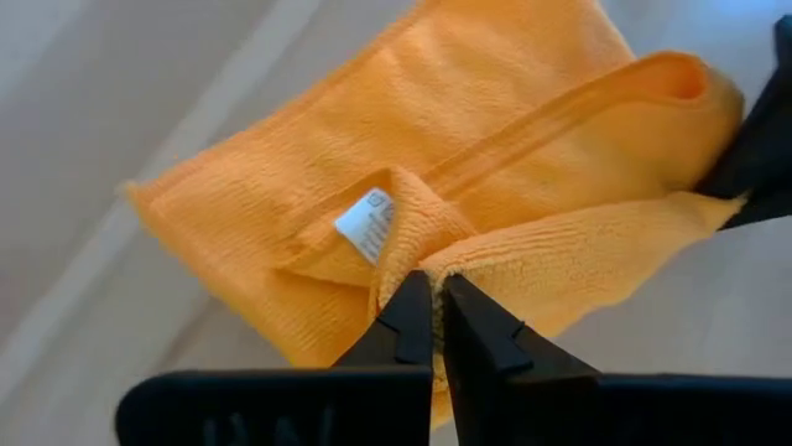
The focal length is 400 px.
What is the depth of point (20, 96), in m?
0.134
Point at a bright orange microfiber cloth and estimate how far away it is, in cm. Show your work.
Pixel: (535, 171)
Opposite edges: (371, 46), (552, 335)
Span in the image = sqrt((552 - 371)^2 + (335 - 46)^2) = 341 px
True span ≈ 13.5 cm
Depth = focal length * true span / span in the image = 400 * 13.5 / 341 = 15.8 cm
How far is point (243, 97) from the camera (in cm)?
15.0
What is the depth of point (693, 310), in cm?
18.9
